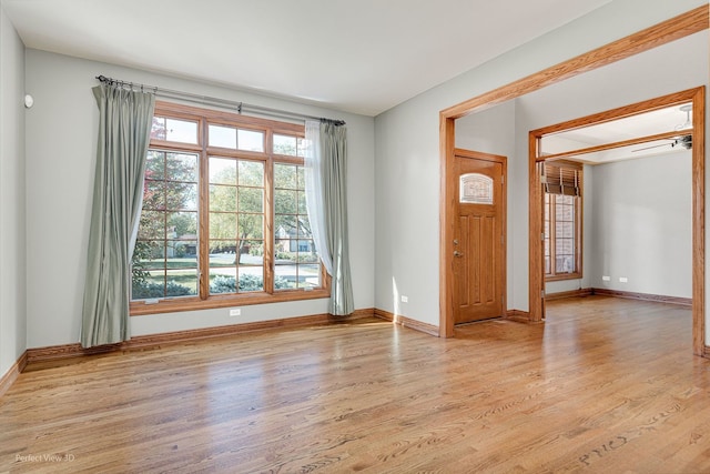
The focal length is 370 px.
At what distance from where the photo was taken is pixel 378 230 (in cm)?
557

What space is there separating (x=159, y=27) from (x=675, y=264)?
846cm

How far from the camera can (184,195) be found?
4383mm

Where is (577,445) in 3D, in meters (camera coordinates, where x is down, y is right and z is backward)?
(1.17, 1.24, -2.08)

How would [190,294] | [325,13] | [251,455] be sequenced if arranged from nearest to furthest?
[251,455] → [325,13] → [190,294]

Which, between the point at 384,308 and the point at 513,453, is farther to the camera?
the point at 384,308

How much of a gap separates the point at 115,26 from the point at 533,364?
187 inches

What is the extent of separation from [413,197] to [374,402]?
9.56 ft

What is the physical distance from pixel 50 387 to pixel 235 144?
3062mm

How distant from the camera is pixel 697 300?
3.53 meters

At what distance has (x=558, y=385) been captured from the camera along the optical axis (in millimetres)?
2941

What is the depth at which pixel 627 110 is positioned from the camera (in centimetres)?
443

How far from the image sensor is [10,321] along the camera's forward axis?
3.03 m

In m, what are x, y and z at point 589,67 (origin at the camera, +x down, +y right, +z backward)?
(-1.37, 1.90, -3.01)

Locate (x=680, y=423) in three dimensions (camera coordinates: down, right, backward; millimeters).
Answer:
(1159, 2025, -2311)

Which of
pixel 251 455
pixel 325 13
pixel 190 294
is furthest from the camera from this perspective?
pixel 190 294

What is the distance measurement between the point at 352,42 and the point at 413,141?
176 cm

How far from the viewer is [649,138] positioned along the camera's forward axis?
4656mm

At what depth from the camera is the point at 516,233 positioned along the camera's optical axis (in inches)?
216

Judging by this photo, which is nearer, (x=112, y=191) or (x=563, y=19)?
(x=563, y=19)

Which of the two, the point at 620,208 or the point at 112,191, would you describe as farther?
the point at 620,208

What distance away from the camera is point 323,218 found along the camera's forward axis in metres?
5.08

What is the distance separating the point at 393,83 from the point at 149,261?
3.48 metres
